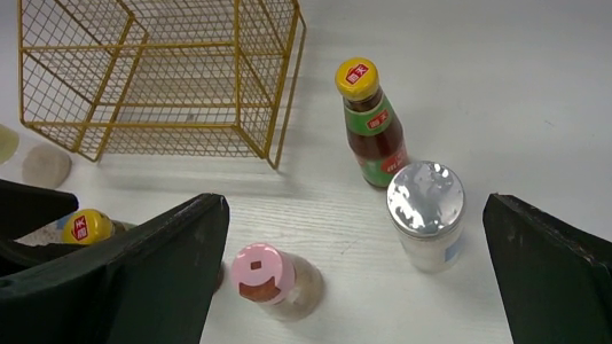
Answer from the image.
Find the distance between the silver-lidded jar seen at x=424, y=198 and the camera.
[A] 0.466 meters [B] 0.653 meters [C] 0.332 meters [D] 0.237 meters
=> C
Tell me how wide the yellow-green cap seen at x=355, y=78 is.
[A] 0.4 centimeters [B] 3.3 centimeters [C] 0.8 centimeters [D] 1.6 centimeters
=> B
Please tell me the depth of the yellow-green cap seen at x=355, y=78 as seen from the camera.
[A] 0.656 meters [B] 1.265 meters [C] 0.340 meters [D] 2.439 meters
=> C
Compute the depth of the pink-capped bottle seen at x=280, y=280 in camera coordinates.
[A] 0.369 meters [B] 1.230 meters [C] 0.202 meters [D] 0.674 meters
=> A
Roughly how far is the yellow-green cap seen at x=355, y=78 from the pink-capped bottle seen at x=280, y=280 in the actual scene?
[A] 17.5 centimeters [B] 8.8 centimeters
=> A
